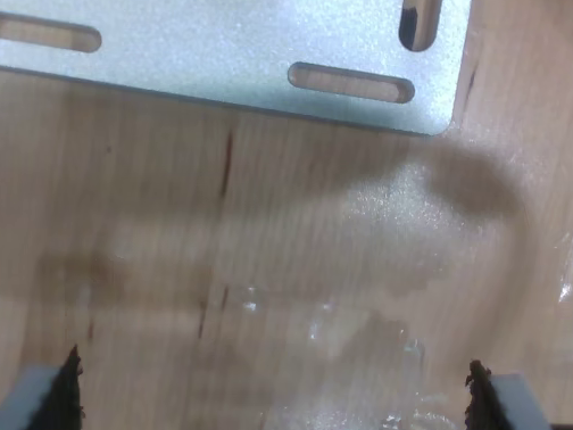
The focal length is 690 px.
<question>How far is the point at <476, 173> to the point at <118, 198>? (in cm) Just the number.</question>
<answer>8.6</answer>
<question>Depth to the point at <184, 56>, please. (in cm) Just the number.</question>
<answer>15.8</answer>
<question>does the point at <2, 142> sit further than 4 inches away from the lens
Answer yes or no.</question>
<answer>Yes.</answer>
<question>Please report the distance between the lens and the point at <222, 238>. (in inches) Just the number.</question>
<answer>6.6</answer>
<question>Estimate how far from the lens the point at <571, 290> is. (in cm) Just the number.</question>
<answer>17.2</answer>
